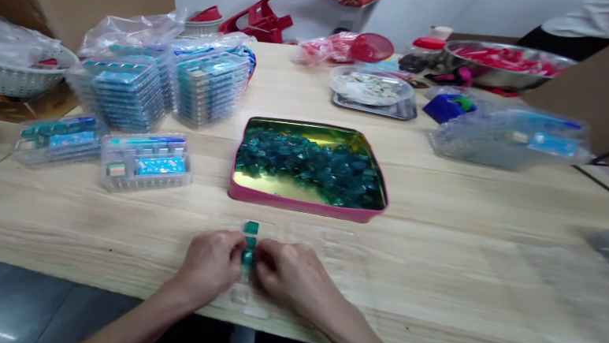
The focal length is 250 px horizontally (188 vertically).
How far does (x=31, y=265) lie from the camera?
0.26 m

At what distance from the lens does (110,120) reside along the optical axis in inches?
16.02

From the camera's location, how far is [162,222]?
14.26 inches

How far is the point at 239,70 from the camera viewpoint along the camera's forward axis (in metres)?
0.47

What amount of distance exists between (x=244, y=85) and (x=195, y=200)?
13.71 inches

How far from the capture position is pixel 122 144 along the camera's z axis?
33.5cm

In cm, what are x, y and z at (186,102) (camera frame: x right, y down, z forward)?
(-23.8, -19.0, 46.2)

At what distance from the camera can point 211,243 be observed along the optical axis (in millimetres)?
299

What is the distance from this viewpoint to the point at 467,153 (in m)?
0.67

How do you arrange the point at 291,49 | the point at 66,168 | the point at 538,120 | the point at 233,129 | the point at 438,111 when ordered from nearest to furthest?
the point at 66,168
the point at 233,129
the point at 538,120
the point at 438,111
the point at 291,49

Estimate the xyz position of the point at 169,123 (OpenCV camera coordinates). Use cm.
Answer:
(-30.2, -14.3, 50.6)

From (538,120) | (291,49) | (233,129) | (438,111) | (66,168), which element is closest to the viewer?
(66,168)

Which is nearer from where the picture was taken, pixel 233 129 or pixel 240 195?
pixel 240 195

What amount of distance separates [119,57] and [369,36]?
90.5cm

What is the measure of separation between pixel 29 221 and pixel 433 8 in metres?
2.06

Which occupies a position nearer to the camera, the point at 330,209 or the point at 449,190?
the point at 330,209

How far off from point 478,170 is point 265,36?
146.3 centimetres

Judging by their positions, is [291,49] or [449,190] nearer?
[449,190]

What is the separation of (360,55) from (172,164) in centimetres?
85.4

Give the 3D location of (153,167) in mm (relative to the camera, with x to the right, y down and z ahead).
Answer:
(-237, 0, 355)

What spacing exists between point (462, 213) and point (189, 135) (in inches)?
21.26

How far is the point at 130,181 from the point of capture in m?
0.34

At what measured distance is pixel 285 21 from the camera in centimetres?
167.5
